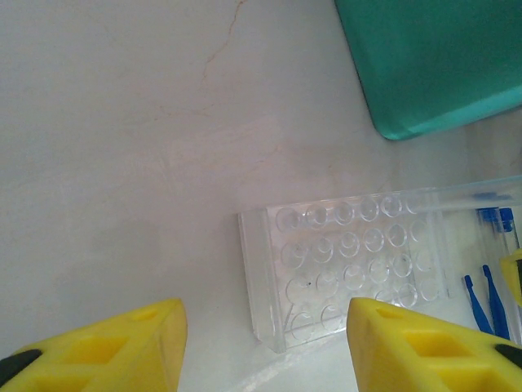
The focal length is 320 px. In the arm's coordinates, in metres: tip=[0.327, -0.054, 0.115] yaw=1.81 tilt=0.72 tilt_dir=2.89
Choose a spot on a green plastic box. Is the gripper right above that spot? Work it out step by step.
Green plastic box: at (439, 61)
Going straight down, the gripper lands at: (201, 284)
Gap right in the image ≈ 0.121 m
Gap up in the image ≈ 0.125 m
Image right, in the arm's axes = (cos(yaw), sin(yaw)) = (cos(1.81), sin(1.81)) = (-0.237, 0.972)
Image up, in the arm's axes = (-sin(yaw), cos(yaw)) = (-0.972, -0.237)
Move = gap right · image right + gap up · image up = 0.121 · (-0.237, 0.972) + 0.125 · (-0.972, -0.237) = (-0.150, 0.088) m
Target = tip + move = (0.327, -0.054) + (-0.150, 0.088) = (0.177, 0.034) m
Distance to move = √((-0.150)² + 0.088²) = 0.174 m
Lined up (within 0.02 m)? 0.174 ≥ 0.02, so no
